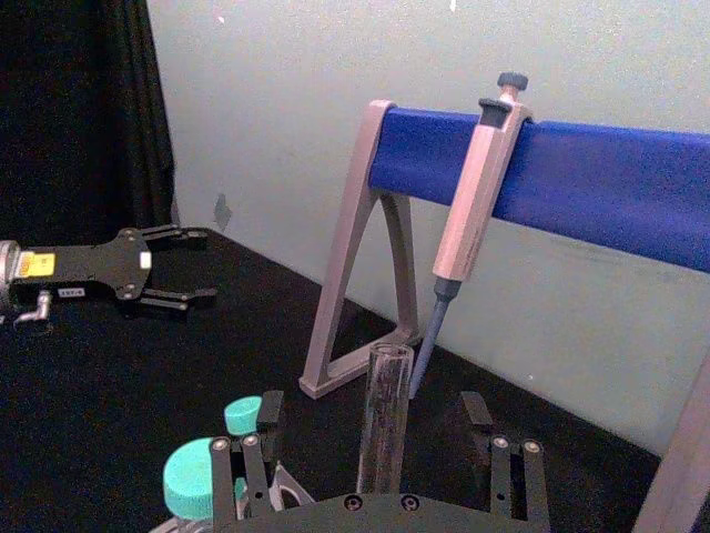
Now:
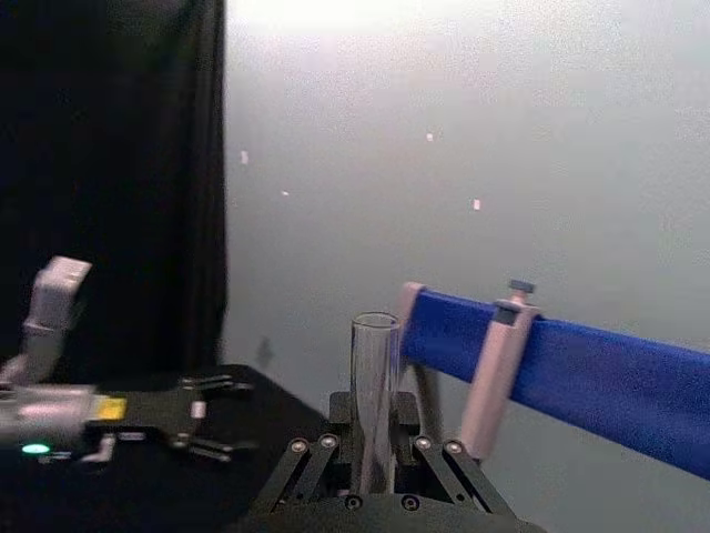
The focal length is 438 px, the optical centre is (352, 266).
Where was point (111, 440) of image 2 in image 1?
[48, 297]
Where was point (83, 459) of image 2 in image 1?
[19, 319]
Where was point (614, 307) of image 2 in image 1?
[608, 114]
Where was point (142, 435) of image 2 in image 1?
[82, 291]
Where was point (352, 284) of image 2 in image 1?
[309, 123]
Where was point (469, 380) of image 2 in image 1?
[448, 202]
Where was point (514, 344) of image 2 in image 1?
[500, 152]
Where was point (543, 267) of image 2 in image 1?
[529, 74]
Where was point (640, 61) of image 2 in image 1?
out of view
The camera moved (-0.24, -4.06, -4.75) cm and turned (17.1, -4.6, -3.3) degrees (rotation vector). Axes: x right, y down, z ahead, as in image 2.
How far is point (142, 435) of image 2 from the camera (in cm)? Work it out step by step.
In image 1: (82, 291)
Lens distortion: small
Without the rotation = (82, 291) rotated by (-17.1, 4.6, 3.3) degrees = (110, 409)
Disparity in x = 110 - 142 = -32 px
Pixels from centre = 110 - 352 = -242 px
Depth = (focal length * move right - pixels from centre * move ahead) / disparity = (438 * (-0.24) - (-242) * (-4.75)) / (-32) = (-105.12 - 1149.5) / (-32) = -1254.62 / (-32) = 39.2 cm
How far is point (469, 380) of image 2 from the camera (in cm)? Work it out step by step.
In image 1: (448, 202)
Lens distortion: small
Without the rotation = (448, 202) rotated by (-17.1, 4.6, 3.3) degrees = (486, 341)
Disparity in y = 341 - 380 = -39 px
Pixels from centre = 341 - 266 = 75 px
Depth = (focal length * move down - pixels from centre * move ahead) / disparity = (438 * (-4.06) - 75 * (-4.75)) / (-39) = (-1778.28 - (-356.25)) / (-39) = -1422.03 / (-39) = 36.5 cm
